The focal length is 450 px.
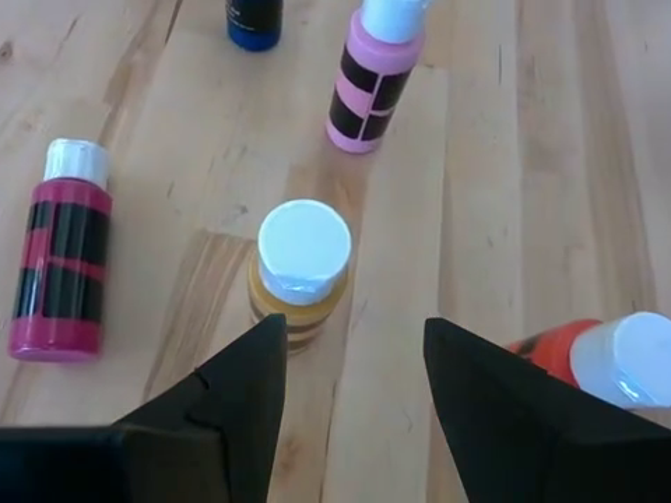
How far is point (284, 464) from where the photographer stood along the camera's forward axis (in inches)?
7.67

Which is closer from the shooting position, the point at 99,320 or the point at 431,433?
the point at 99,320

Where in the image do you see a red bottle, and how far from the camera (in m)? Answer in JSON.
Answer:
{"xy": [621, 355], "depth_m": 0.131}

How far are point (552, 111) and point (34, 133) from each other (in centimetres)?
30.7

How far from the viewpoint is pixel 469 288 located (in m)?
0.24

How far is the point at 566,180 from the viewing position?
0.28 meters

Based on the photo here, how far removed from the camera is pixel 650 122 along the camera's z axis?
0.31 meters

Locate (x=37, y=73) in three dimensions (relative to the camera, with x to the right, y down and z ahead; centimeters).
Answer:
(-16.8, -10.0, 24.6)

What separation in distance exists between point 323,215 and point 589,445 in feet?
0.30

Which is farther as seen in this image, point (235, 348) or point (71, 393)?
point (71, 393)

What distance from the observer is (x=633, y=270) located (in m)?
0.26

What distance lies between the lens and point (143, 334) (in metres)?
0.20

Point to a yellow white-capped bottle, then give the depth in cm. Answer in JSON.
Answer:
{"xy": [301, 273], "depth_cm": 12.4}

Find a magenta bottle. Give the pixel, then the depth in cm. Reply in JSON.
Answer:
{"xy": [60, 266], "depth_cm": 17.8}

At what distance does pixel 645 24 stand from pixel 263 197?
316mm

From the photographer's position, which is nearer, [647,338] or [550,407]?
[550,407]

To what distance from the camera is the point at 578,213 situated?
269 mm

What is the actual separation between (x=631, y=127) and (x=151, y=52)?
1.002ft

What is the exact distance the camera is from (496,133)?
0.922ft

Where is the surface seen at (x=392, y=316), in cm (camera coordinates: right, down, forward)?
(2.8, 3.3, 22.8)
